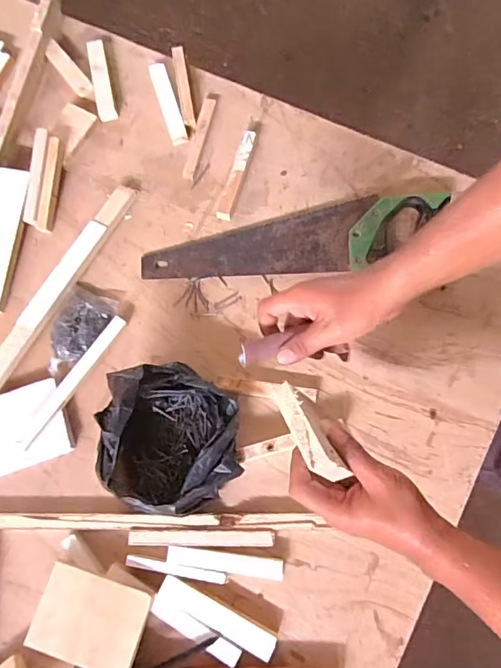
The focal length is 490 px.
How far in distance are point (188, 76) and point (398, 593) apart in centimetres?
76.9

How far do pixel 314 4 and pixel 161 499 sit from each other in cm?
167.1

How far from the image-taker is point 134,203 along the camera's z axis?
74.1cm

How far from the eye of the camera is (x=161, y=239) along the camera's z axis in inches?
28.69

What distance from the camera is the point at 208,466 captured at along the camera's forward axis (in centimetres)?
58.6

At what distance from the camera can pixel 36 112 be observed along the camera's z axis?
2.596ft

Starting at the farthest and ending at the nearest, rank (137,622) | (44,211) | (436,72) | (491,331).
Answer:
(436,72), (44,211), (491,331), (137,622)

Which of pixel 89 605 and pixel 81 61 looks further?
pixel 81 61

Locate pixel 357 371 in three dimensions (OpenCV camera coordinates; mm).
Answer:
(142, 50, 656)

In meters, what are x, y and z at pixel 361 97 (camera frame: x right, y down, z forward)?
(0.365, -0.778, 1.628)

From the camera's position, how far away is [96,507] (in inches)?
24.83

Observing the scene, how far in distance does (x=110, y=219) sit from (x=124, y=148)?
0.423ft

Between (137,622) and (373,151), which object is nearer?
(137,622)

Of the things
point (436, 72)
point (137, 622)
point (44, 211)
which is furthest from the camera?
point (436, 72)

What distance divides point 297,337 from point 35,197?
48.0 centimetres

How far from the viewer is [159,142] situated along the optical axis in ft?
2.494

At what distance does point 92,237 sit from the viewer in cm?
70.5

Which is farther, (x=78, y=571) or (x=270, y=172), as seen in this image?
(x=270, y=172)

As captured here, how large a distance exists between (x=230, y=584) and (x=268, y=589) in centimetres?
4.6

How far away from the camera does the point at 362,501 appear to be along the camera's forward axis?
1.432ft

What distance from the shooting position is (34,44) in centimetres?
76.5

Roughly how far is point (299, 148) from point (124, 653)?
69.8cm

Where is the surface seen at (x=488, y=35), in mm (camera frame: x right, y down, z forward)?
(754, -942, 1563)
